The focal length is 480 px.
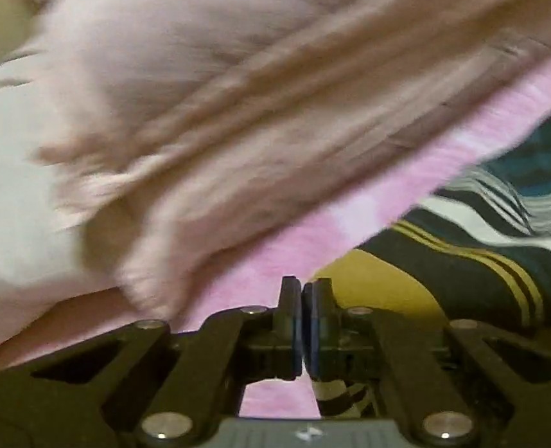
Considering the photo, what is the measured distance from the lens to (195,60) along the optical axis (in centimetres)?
38.6

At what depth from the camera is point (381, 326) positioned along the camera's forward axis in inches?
4.09

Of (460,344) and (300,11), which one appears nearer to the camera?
(460,344)

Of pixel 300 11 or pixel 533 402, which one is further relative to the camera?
pixel 300 11

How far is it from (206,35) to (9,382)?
36.8 centimetres

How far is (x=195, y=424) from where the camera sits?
0.066 metres

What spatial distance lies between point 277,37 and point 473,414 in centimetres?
37.4

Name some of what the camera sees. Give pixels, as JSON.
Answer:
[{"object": "pink bed cover", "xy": [386, 207]}]

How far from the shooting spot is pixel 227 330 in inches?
4.06

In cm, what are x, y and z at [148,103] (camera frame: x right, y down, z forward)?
(-10.8, -10.0, 38.8)

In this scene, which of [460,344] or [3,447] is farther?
[460,344]

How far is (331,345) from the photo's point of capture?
0.345 ft

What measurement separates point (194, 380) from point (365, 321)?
46 mm

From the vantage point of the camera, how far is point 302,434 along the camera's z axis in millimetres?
64

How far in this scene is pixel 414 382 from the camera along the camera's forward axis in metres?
0.076

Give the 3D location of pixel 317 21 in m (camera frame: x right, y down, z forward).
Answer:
(0.035, -0.175, 0.390)

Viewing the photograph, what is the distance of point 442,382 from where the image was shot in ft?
0.245

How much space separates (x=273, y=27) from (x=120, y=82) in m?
0.140
